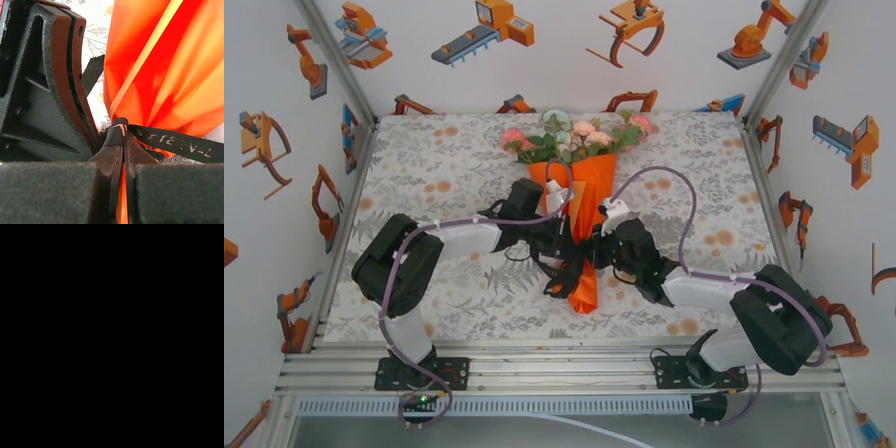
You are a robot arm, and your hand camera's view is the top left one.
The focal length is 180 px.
Tell me the gap between the fingertips and the ribbon seen at (x=186, y=147). (Unit: cm) 5.7
